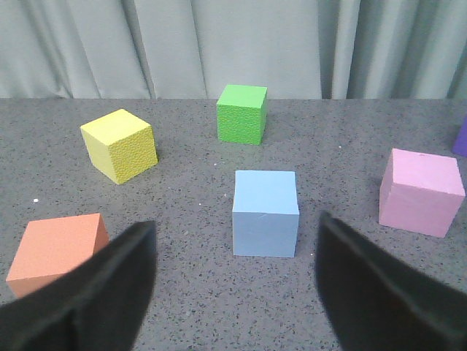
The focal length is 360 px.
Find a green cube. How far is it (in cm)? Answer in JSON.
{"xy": [242, 106], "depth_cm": 47.0}
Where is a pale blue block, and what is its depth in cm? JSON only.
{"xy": [265, 212], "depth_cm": 31.6}
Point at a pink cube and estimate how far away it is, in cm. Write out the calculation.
Pixel: (422, 194)
Opposite edges: (413, 231), (430, 154)
Size in the image = √((430 - 413)² + (231 - 154)²) = 79 px
Real size ≈ 8.1 cm
Distance from the camera = focal length · real size / size in the image = 360 · 8.1 / 79 = 36.9 cm
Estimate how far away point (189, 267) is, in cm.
34.4
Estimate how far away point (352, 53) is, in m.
0.584
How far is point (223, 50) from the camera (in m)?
0.580
